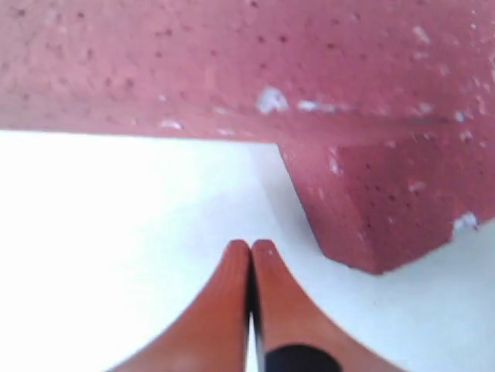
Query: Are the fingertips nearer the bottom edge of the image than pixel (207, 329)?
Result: No.
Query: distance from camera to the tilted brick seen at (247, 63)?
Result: Approximately 7.4 centimeters.
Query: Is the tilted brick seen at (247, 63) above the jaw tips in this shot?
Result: Yes.
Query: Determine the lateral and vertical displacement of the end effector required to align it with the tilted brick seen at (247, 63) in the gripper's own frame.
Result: Approximately 0.1 centimeters to the left and 6.5 centimeters up.
